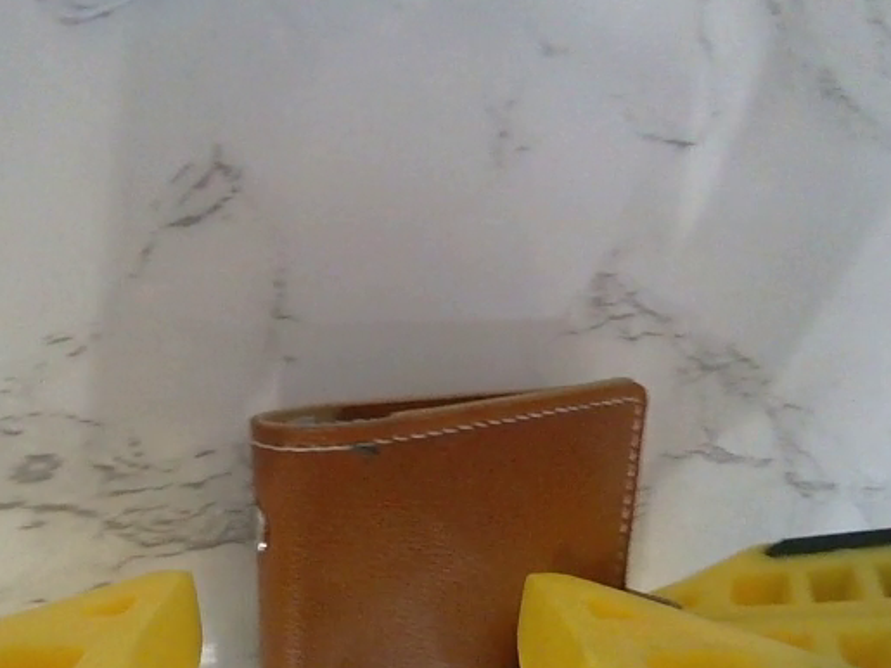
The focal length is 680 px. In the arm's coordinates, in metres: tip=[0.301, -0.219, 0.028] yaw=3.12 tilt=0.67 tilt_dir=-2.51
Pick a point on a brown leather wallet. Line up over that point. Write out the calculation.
Brown leather wallet: pixel (412, 513)
Spot straight below the gripper: (354, 603)
Offset right in the picture ≈ 0.009 m
Offset up in the picture ≈ 0.012 m
Picture right, in the arm's axes = (cos(yaw), sin(yaw)) = (cos(3.12), sin(3.12)) = (-1.000, 0.022)
Picture up, in the arm's axes = (-sin(yaw), cos(yaw)) = (-0.022, -1.000)
Move = offset right × picture right + offset up × picture up = 0.009 × (-1.000, 0.022) + 0.012 × (-0.022, -1.000) = (-0.009, -0.012) m
Target = tip + move = (0.301, -0.219) + (-0.009, -0.012) = (0.292, -0.231) m
Length of the move = √((-0.009)² + (-0.012)²) = 0.015 m
Lined up before moving (within 0.02 m)? 0.015 < 0.02, so yes
